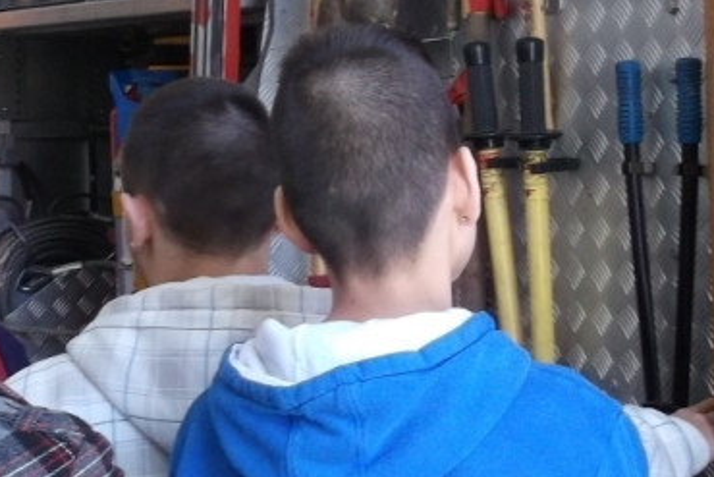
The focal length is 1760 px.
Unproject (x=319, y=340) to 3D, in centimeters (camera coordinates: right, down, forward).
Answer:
(-3, 9, 162)

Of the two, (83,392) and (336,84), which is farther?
(83,392)

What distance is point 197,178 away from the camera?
211 centimetres

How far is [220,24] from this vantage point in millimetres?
3664

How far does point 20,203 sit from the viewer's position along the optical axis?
5220 mm

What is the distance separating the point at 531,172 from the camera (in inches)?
115

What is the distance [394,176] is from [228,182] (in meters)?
0.48

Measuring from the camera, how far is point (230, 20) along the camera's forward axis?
3.66 meters

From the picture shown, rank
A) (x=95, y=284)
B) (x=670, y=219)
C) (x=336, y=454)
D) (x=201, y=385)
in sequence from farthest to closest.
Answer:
(x=95, y=284) > (x=670, y=219) > (x=201, y=385) > (x=336, y=454)

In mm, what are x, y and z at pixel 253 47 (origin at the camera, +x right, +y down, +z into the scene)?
(-237, -439, 4024)

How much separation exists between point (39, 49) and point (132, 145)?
3249 millimetres

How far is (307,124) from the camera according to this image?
170 centimetres

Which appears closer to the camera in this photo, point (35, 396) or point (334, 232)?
point (334, 232)

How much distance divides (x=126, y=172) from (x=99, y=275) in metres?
2.77

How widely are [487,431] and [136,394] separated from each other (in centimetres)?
59

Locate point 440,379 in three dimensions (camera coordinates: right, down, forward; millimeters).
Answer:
(74, 125, 1570)

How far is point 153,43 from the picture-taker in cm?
510

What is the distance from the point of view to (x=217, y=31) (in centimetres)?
366

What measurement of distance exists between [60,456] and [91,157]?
13.4 feet

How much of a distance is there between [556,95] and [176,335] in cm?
116

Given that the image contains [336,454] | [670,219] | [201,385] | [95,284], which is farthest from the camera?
[95,284]

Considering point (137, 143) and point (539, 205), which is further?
point (539, 205)

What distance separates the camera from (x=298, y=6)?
144 inches
